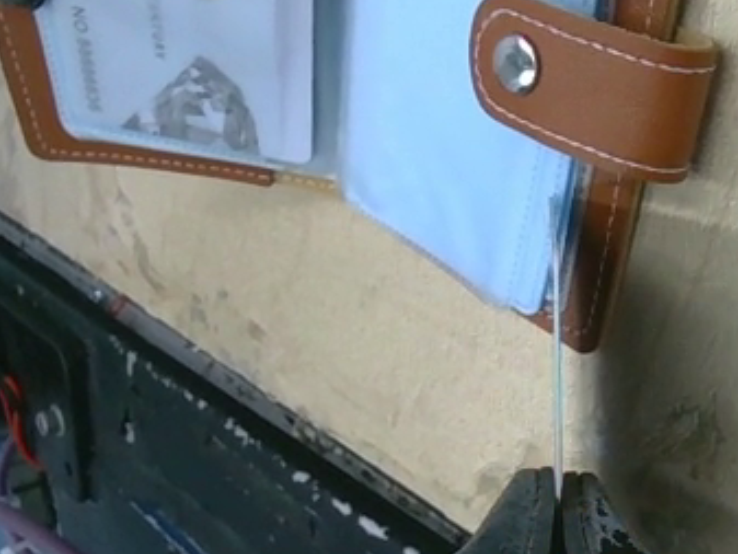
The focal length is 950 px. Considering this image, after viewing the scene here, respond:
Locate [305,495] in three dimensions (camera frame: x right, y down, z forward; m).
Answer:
(-0.017, 0.062, 0.277)

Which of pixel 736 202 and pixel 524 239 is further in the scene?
pixel 524 239

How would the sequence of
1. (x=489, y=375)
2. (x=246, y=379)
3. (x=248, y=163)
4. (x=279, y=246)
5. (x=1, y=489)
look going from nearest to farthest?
(x=489, y=375) → (x=248, y=163) → (x=279, y=246) → (x=246, y=379) → (x=1, y=489)

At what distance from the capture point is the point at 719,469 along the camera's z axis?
0.519ft

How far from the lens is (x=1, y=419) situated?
1.535 feet

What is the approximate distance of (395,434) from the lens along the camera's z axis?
0.241 meters

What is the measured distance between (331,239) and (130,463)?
0.590ft

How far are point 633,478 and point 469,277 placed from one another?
0.169ft

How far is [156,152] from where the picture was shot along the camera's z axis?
232mm

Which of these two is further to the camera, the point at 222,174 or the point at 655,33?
the point at 222,174

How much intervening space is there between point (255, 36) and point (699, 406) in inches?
4.61

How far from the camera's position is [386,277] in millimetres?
230

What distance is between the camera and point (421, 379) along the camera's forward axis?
22.7 cm

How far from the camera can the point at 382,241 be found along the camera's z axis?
9.05 inches

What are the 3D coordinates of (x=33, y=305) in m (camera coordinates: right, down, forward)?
(-0.136, 0.013, 0.433)

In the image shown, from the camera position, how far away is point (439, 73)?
0.183 metres

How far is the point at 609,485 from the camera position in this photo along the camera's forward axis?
0.182 metres

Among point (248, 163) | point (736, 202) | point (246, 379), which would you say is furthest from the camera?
point (246, 379)

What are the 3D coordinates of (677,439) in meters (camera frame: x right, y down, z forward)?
(0.056, 0.029, 0.165)

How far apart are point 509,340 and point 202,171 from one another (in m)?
0.089

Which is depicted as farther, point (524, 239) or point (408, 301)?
point (408, 301)

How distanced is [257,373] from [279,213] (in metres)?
0.055

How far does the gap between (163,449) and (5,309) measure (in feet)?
0.401
